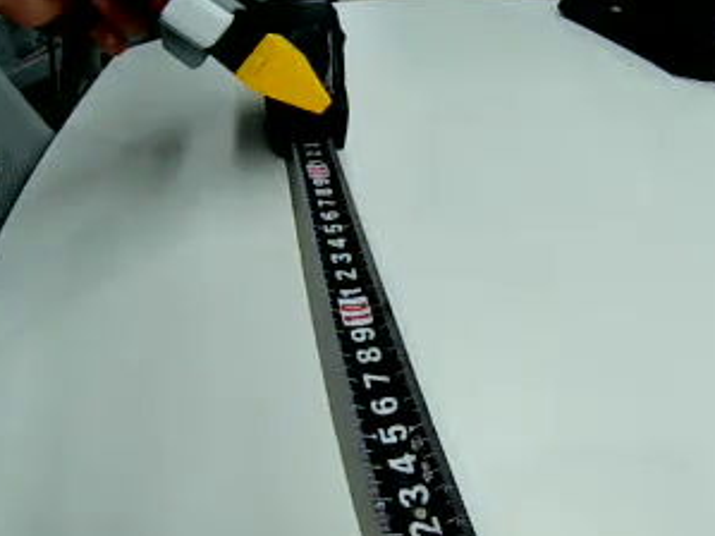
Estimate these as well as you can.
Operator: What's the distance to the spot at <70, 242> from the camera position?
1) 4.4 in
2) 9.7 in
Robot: 2) 9.7 in
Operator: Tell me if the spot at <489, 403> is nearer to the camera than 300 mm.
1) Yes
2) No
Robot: 1) Yes
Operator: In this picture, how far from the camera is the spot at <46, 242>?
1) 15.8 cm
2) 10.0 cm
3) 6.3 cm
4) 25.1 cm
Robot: 4) 25.1 cm
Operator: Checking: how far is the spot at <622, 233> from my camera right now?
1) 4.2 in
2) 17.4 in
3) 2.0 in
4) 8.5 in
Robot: 4) 8.5 in
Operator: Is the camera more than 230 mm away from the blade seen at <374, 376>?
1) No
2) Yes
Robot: 1) No
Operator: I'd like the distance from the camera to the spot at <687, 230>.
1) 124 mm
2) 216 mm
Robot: 2) 216 mm
